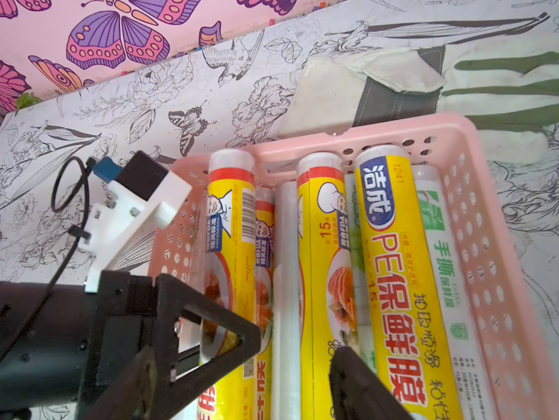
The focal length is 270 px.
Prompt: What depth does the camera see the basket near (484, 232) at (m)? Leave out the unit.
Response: 0.193

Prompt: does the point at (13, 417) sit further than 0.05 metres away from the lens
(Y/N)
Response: Y.

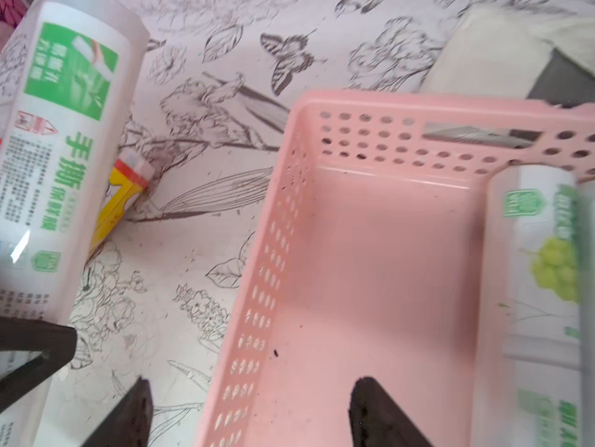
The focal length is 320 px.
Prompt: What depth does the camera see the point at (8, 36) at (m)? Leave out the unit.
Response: 0.544

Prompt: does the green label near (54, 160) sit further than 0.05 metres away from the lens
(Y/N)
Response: Y.

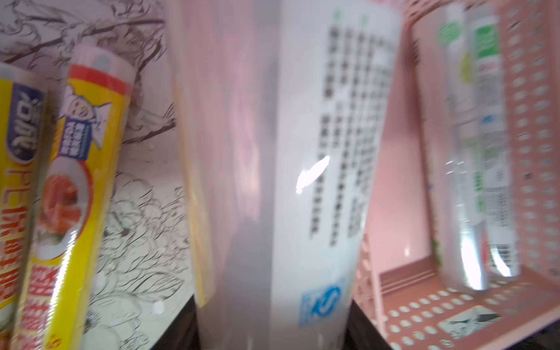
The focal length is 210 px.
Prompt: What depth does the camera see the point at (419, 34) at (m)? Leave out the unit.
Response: 0.223

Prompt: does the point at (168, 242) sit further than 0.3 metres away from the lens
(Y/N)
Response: N.

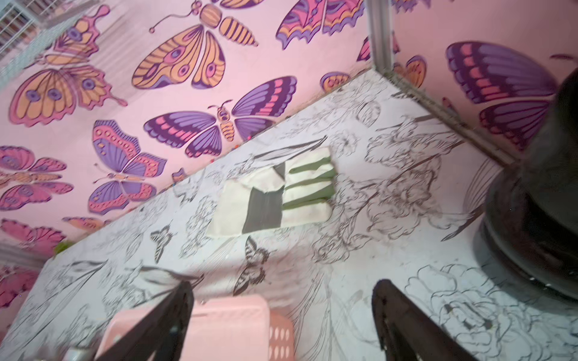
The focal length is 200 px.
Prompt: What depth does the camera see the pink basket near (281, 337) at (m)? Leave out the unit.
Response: 0.221

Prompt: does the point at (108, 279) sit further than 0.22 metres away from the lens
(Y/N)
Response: Y.

